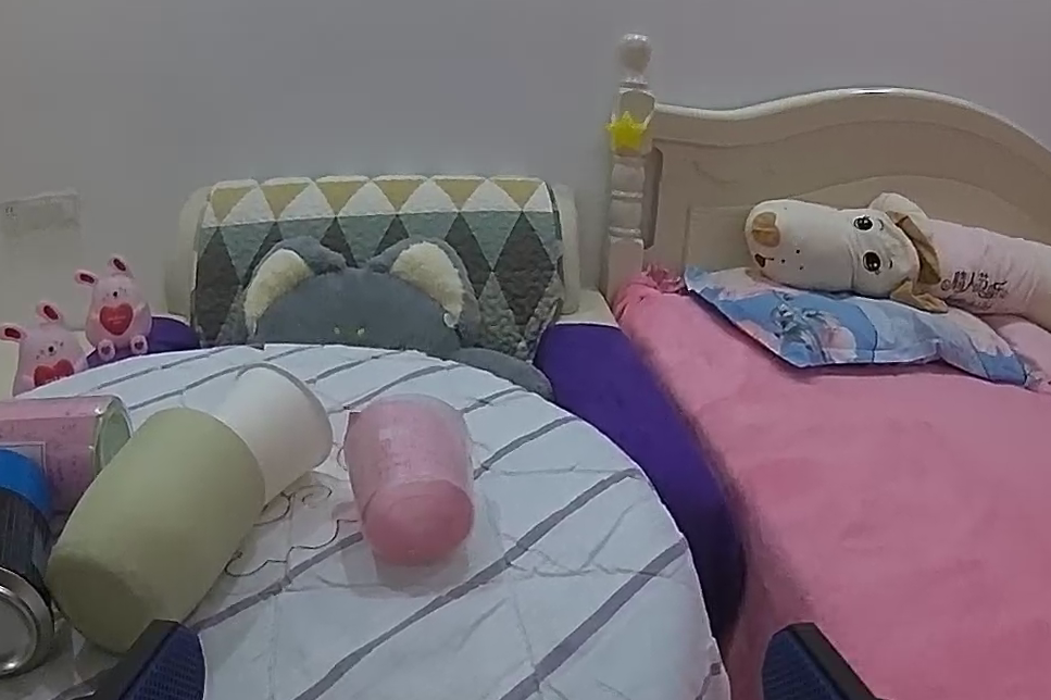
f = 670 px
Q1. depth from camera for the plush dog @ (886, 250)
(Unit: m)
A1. 1.038 metres

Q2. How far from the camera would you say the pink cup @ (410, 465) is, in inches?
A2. 12.0 inches

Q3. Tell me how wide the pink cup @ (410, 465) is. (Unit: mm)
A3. 59 millimetres

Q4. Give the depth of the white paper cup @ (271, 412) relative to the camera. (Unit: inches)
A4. 13.1 inches

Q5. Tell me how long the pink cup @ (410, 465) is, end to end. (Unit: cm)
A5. 8.5 centimetres

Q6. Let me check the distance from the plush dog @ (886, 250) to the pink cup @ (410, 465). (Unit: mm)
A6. 1128 millimetres

